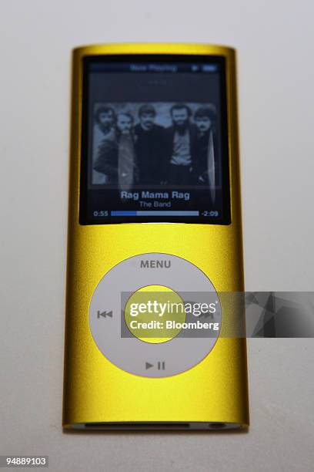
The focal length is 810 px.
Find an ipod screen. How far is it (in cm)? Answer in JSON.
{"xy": [155, 140], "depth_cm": 19.0}
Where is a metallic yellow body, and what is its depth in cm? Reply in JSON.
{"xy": [128, 241], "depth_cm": 18.4}
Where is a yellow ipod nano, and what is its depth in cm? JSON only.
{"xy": [152, 241], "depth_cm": 18.4}
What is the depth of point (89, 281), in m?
0.18
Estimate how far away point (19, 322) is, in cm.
18.4
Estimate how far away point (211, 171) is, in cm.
18.8
